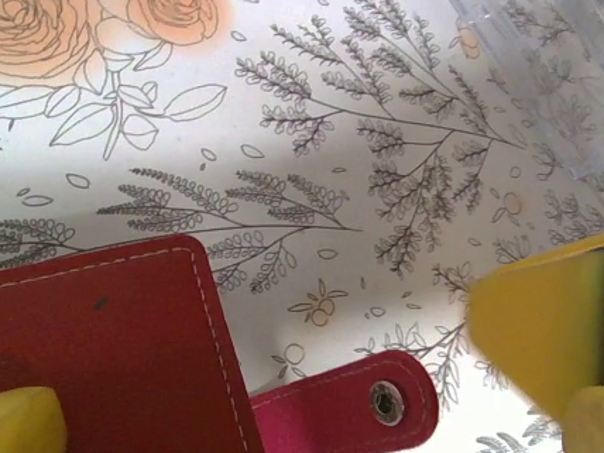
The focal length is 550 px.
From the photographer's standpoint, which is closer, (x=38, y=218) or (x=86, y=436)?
(x=86, y=436)

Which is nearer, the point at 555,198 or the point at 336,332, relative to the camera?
the point at 336,332

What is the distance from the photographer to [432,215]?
0.186 m

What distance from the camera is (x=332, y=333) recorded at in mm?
158

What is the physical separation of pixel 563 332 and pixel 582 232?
0.145 metres

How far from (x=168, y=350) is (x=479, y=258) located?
4.70 inches

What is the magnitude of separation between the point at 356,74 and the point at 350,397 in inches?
4.28

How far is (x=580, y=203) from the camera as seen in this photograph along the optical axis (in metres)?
0.227

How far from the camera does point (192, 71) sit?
155 millimetres

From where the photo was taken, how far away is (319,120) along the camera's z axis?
0.172 m

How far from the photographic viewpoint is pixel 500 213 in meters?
0.202

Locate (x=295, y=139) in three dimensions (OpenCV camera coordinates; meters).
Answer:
(-0.002, -0.027, 0.167)

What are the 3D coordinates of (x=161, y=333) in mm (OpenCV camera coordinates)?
(-29, 22, 114)

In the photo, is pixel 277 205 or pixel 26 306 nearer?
pixel 26 306

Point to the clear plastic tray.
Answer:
(545,26)

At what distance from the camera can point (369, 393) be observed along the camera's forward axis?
119 millimetres

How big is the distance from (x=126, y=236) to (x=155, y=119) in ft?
0.108

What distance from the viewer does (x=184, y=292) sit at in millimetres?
119
